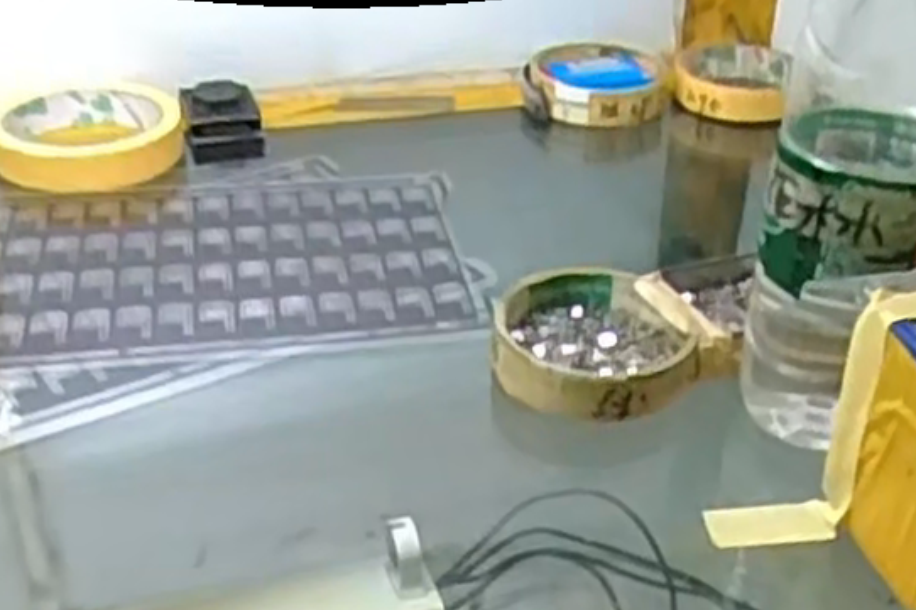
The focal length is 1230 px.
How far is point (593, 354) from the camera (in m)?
0.489
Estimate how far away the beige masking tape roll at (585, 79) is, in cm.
75.6
